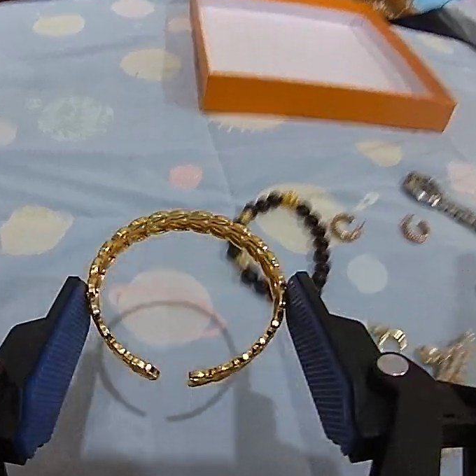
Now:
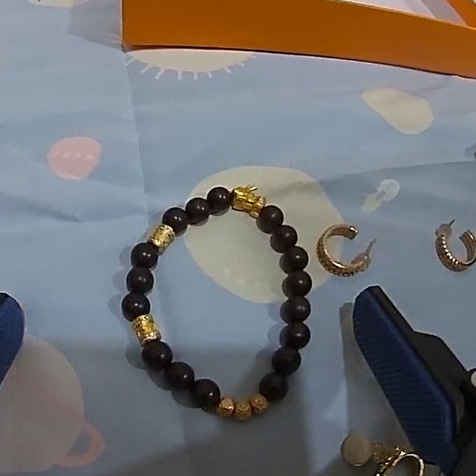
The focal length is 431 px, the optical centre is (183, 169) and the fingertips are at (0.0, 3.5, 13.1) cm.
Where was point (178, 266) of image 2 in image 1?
[255, 234]
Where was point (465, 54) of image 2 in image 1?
[427, 116]
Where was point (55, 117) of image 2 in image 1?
[167, 153]
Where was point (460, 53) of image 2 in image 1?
[423, 115]
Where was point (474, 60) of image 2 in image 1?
[433, 119]
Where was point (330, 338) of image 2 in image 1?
[341, 278]
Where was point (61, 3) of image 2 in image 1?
[153, 78]
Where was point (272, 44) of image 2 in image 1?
[300, 112]
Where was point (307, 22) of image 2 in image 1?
[322, 99]
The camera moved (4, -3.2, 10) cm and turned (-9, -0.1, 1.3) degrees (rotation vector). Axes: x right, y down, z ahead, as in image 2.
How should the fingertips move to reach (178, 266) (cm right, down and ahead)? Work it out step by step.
Match in image 1: (255, 234)
Lens distortion: small
Corrected for the turn = (255, 234) rotated by (9, 0.1, -1.3) degrees = (256, 164)
Shift in y = 164 - 266 = -102 px
Pixels from centre = 164 - 169 = -5 px
Depth = (focal length · move down - pixels from centre · move ahead) / shift = (431 · (-3.2) - (-5) · 10) / (-102) = (-1379.2 - (-50)) / (-102) = -1329.2 / (-102) = 13.0 cm
Right of the camera = (x - centre x) · depth / focal length = (178 - 183) · 13.0 / 431 = -0.2 cm
Down from the camera = (y - centre y) · depth / focal length = (266 - 169) · 13.0 / 431 = 2.9 cm
From the fingertips = (right, down, depth) - fingertips = (-0.2, 2.9, 13.0) - (0.0, 3.5, 13.1) = (-0.2, -0.6, -0.1) cm
Between the fingers? yes
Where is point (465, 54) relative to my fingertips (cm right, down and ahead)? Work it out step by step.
Match in image 1: (427, 116)
Lens distortion: too large to triangulate
Estimated depth ≈ 19.1 cm
Right of the camera ≈ 15.3 cm
Down from the camera ≈ -6.2 cm
From the fingertips = (right, down, depth) - fingertips = (15.3, -6.2, 19.1) - (0.0, 3.5, 13.1) = (15.3, -9.7, 6.0) cm
Between the fingers? no
